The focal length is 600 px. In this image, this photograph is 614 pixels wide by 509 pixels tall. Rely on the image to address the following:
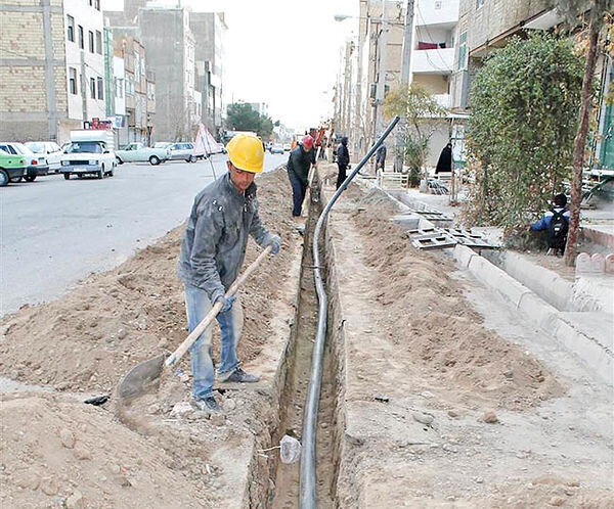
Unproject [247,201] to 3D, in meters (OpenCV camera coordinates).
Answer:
(-0.40, -0.36, 4.08)

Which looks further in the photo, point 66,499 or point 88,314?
point 88,314

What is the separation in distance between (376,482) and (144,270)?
15.0ft

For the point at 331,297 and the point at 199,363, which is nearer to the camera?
the point at 199,363

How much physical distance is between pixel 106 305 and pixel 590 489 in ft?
13.3

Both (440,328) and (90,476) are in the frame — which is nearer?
(90,476)

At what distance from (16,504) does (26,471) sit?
18 centimetres

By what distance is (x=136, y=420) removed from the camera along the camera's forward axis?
3793 millimetres

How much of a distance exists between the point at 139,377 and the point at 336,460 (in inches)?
62.6

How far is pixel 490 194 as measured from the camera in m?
11.3

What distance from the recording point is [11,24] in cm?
3659

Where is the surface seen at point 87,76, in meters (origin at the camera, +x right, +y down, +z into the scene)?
(-14.93, -12.14, 41.00)

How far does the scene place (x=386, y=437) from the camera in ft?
12.7

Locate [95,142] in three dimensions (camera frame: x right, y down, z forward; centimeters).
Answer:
(-889, -471, 2536)

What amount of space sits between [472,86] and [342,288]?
5530 mm

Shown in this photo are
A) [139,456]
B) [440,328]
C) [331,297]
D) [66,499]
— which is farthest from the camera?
[331,297]

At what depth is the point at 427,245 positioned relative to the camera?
9.63 m

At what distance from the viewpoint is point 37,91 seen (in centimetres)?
3716

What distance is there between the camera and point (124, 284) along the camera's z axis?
6273mm

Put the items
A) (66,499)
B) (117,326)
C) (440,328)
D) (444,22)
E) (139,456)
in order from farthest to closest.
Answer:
(444,22) > (440,328) > (117,326) > (139,456) > (66,499)

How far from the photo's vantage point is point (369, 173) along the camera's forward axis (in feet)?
92.1

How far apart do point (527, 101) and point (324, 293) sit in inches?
158

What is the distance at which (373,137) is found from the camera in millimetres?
29031
